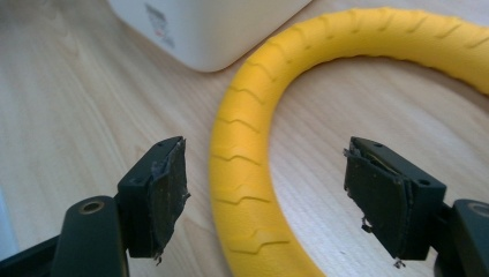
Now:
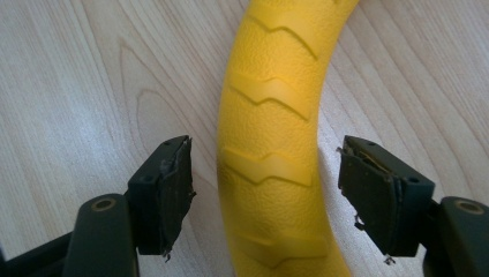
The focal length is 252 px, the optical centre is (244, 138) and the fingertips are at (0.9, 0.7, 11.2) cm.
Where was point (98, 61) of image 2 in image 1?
[122, 162]
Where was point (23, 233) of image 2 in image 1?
out of view
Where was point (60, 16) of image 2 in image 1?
[96, 139]
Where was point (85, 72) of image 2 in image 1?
[113, 170]
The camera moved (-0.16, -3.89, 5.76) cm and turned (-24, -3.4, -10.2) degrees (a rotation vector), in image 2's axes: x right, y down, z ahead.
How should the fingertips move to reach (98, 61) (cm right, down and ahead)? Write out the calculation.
In image 1: (122, 162)
Lens distortion: small
Without the rotation = (122, 162) rotated by (24, 3.4, 10.2) degrees = (140, 32)
Disparity in x = 140 - 98 = 42 px
Pixels from centre = 140 - 244 = -104 px
Depth = (focal length * move right - pixels from centre * move ahead) / disparity = (252 * (-0.16) - (-104) * 5.76) / 42 = (-40.32 - (-599.04)) / 42 = 558.72 / 42 = 13.3 cm
Right of the camera = (x - centre x) * depth / focal length = (98 - 244) * 13.3 / 252 = -7.7 cm
Down from the camera = (y - centre y) * depth / focal length = (61 - 138) * 13.3 / 252 = -4.1 cm
Offset = (right, down, depth) - fingertips = (-7.7, -4.1, 13.3) - (0.9, 0.7, 11.2) = (-8.6, -4.8, 2.1) cm
Would closing now pinch that exact spot? no
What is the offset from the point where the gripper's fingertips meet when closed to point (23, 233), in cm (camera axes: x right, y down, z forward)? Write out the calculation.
In image 1: out of view, so can't triangulate
Depth by eye ≈ 12.8 cm
Right of the camera = (x - centre x) * depth / focal length = (23 - 244) * 12.8 / 252 = -11.2 cm
Down from the camera = (y - centre y) * depth / focal length = (233 - 138) * 12.8 / 252 = 4.8 cm
Offset = (right, down, depth) - fingertips = (-11.2, 4.8, 12.8) - (0.9, 0.7, 11.2) = (-12.1, 4.1, 1.6) cm
Would closing now pinch that exact spot? no
